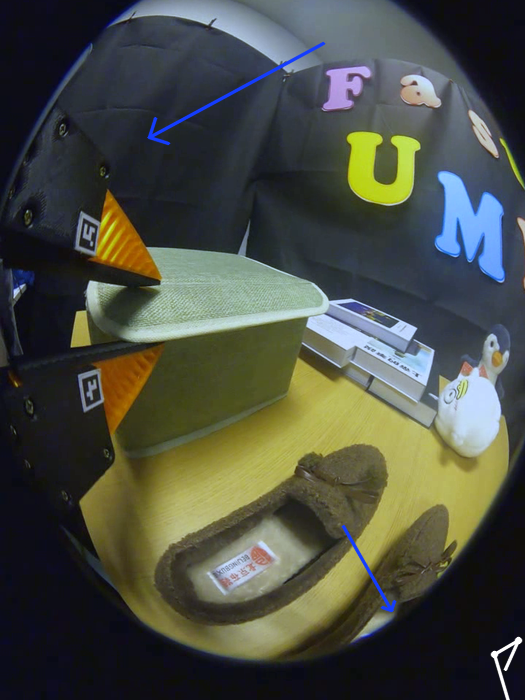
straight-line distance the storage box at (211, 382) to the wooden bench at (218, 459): 9 cm
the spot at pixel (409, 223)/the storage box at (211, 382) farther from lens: the spot at pixel (409, 223)
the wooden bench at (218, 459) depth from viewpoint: 25 cm
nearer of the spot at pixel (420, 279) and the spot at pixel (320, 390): the spot at pixel (320, 390)
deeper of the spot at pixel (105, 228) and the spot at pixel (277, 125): the spot at pixel (277, 125)
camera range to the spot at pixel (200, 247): 95 cm
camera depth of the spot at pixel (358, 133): 57 cm
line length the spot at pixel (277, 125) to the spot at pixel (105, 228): 133 cm
